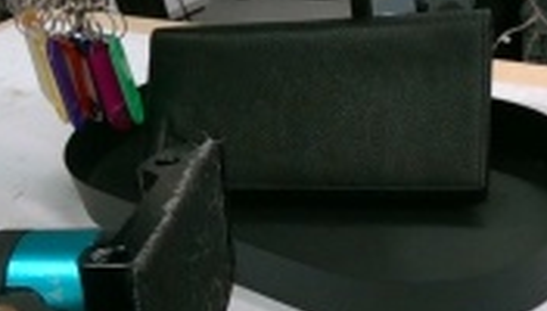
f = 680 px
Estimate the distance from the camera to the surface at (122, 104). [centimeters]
Around 34.5 centimeters

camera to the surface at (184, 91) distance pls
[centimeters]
Around 37.9 centimeters

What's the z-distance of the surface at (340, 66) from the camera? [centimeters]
Around 34.6 centimeters

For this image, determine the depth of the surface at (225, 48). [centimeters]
Around 37.4 centimeters

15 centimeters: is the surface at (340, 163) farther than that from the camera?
Yes

